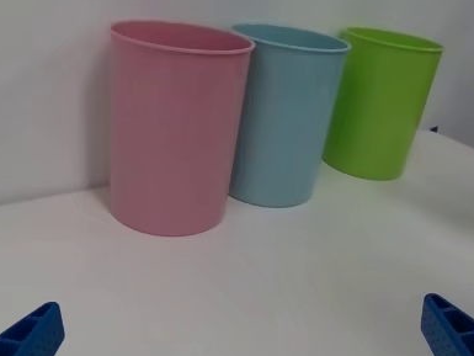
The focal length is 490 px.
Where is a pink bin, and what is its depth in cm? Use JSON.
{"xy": [175, 109], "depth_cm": 47.8}
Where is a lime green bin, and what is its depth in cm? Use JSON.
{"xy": [383, 93], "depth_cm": 69.9}
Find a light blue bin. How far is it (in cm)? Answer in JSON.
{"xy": [291, 93], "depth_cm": 57.2}
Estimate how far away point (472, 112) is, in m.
1.14
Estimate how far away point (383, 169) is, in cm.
75.9
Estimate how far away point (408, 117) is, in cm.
72.2
